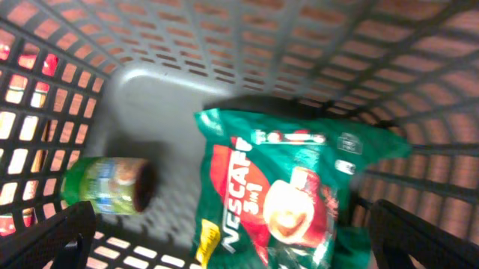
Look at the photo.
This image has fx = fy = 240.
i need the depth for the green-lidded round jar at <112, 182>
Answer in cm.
approximately 27 centimetres
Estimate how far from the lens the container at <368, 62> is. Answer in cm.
approximately 18 centimetres
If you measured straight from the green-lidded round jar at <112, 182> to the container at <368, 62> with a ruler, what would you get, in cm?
approximately 28 centimetres
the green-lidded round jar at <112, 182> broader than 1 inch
yep
